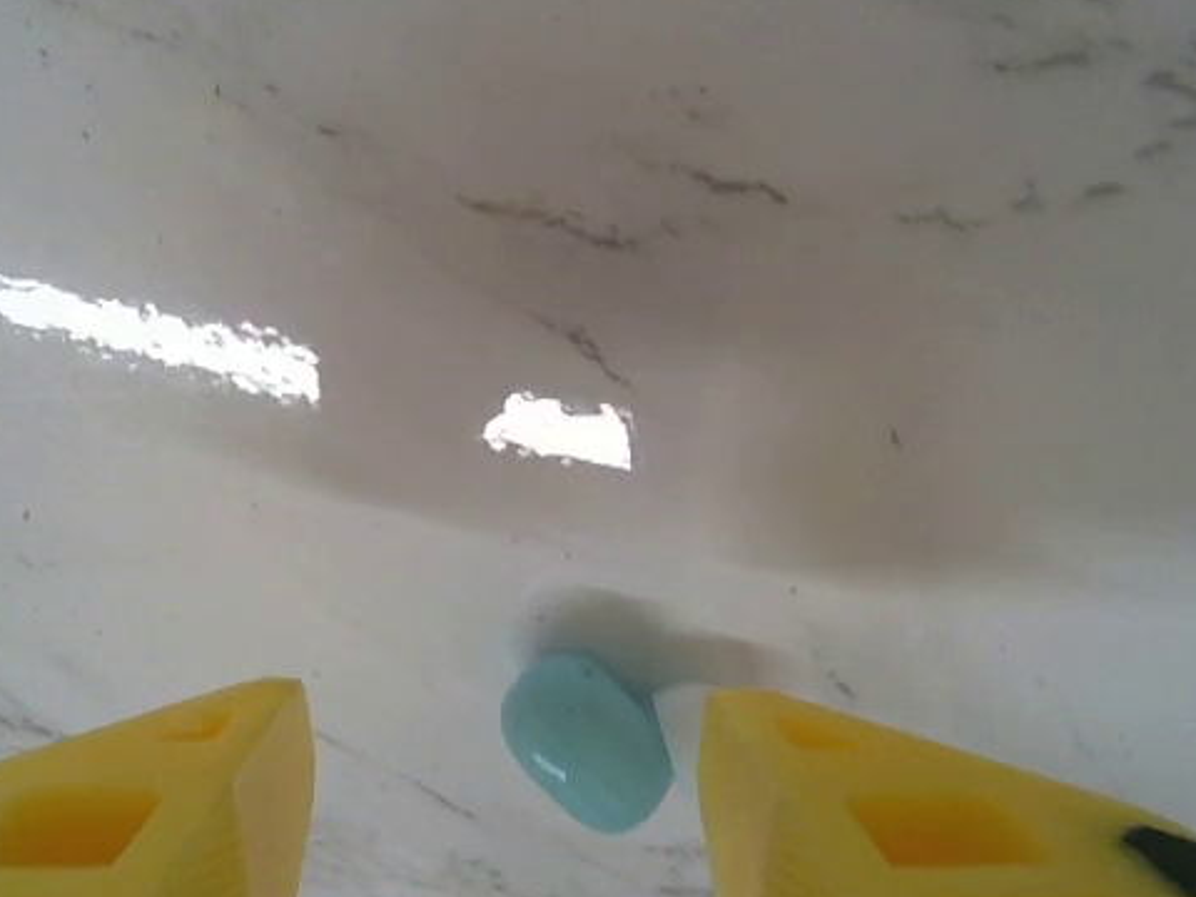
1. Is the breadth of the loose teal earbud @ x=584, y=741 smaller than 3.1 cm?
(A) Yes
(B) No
(A) Yes
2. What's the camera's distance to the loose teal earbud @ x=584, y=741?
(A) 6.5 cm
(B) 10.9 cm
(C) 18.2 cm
(B) 10.9 cm
